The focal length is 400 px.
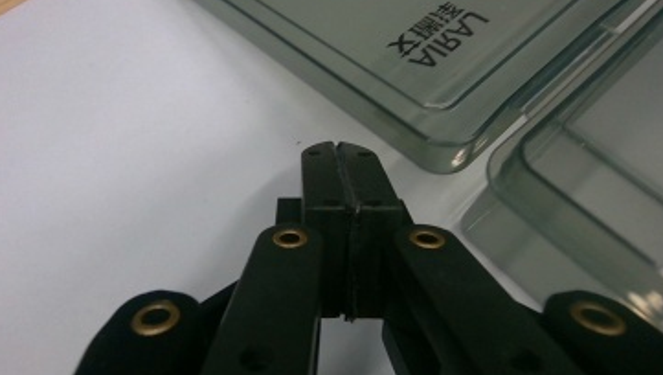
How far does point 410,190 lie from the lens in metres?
0.114

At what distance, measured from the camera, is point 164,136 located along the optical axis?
12.1cm

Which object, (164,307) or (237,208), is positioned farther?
(237,208)

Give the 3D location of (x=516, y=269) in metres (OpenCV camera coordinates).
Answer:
(0.047, 0.021, 0.103)

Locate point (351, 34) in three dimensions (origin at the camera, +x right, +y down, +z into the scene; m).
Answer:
(0.006, -0.050, 0.131)

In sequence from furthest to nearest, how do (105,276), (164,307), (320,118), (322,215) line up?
(320,118) > (105,276) > (322,215) > (164,307)

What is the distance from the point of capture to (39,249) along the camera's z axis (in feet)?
0.349

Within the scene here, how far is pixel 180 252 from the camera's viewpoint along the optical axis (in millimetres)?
106

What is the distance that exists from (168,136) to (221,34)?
0.143 ft

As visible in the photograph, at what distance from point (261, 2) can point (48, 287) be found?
111 millimetres

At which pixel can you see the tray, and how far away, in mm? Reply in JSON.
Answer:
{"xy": [618, 166], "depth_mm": 114}

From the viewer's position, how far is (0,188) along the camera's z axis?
0.114m

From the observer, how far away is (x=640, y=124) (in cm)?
12.0

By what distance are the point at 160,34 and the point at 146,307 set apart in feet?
0.367

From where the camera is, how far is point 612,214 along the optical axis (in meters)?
0.110

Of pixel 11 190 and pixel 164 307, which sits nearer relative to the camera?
pixel 164 307

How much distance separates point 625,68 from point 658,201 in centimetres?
4.4

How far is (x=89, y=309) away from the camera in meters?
0.100
